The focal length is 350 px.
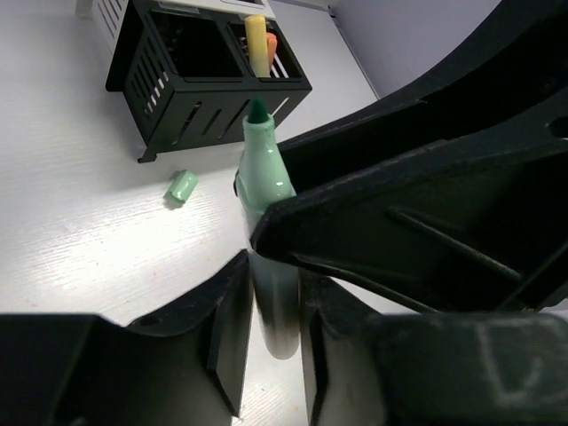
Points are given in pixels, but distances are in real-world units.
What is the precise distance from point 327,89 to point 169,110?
442mm

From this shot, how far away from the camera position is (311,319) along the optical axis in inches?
3.08

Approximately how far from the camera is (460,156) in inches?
3.42

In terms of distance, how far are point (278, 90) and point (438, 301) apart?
1.091 feet

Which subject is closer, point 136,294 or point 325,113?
point 136,294

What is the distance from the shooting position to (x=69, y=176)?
0.348 meters

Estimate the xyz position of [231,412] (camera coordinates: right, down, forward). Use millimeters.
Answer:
(-16, 57, 101)

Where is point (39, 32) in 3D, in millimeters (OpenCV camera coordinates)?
(-279, -210, 389)

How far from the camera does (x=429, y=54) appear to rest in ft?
2.485

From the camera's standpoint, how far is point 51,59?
38.4 cm

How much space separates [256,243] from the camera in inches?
3.62

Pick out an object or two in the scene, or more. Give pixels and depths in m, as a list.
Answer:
- yellow pen [255, 35]: 0.395 m

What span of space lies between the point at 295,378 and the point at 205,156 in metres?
0.299

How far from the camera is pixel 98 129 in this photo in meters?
0.385

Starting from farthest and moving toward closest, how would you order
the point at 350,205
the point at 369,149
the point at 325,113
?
the point at 325,113, the point at 369,149, the point at 350,205

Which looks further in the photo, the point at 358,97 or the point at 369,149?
the point at 358,97

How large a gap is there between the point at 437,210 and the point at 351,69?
77.7 cm

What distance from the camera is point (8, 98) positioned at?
1.125 ft
